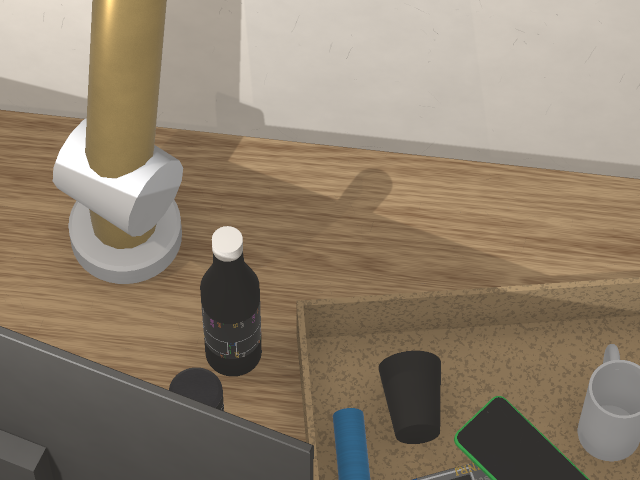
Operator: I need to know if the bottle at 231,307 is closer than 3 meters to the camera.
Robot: Yes
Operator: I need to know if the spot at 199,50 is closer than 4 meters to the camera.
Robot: Yes
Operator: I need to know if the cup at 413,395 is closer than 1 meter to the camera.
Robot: No
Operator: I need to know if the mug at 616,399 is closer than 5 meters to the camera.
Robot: Yes
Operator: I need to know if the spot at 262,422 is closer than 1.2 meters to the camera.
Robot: No
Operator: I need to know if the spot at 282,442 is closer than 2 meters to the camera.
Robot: Yes
